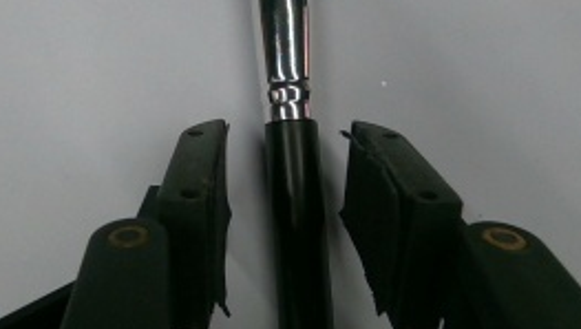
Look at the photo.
The camera is separated from the handle located at x=299, y=210 by 4 inches.
The camera is separated from the spot at pixel x=469, y=199 by 5 inches.
The camera is separated from the spot at pixel x=323, y=310 by 3 inches.
The camera is separated from the spot at pixel x=489, y=47 by 5 inches.
The camera is separated from the spot at pixel x=378, y=153 by 3 inches.
The camera is separated from the spot at pixel x=301, y=237 by 4 inches.
From the lens, the spot at pixel x=416, y=255 is about 3 inches away.
